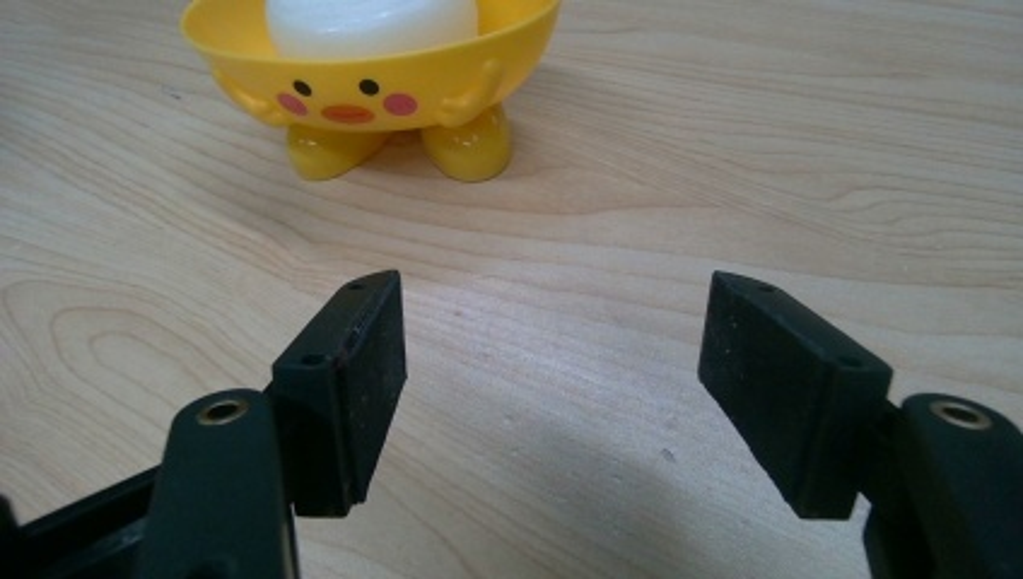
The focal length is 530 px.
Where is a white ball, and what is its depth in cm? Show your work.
Position in the image: (322, 30)
Opposite edges: (271, 30), (476, 30)
Size in the image = 476 - 271 = 205 px
Actual size ~ 6.2 cm
Distance = focal length * actual size / size in the image = 530 * 6.2 / 205 = 16.0 cm
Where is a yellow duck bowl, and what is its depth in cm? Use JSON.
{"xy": [435, 90], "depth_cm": 15.4}
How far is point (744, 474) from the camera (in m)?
0.13
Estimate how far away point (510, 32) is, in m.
0.15
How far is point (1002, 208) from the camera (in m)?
0.16
